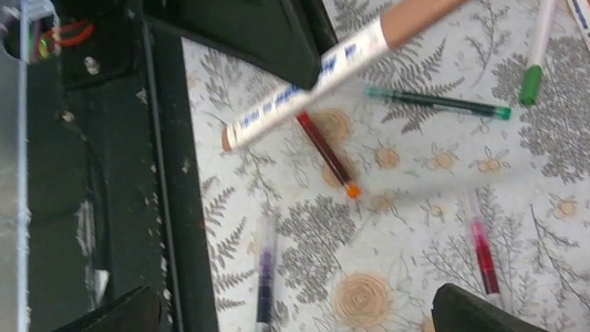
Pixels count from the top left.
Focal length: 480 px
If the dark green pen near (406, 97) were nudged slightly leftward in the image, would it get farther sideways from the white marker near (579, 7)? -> yes
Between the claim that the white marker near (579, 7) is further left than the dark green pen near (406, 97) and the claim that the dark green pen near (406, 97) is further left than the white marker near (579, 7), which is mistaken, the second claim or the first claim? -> the first claim
